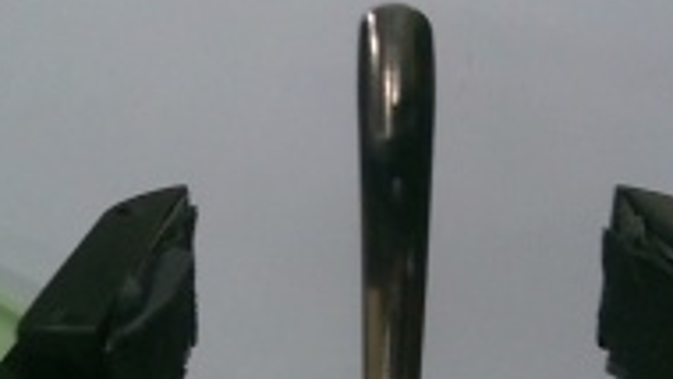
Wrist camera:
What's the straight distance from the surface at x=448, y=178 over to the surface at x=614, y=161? 1.9 in
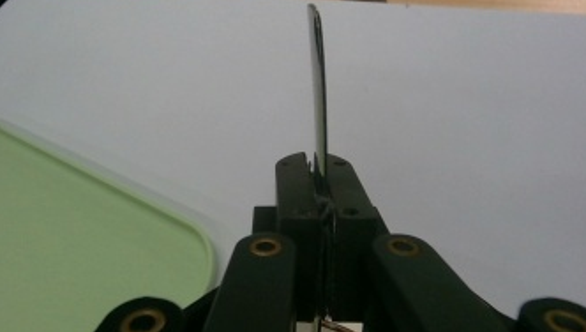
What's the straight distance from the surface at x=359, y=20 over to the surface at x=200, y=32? 6.1 in
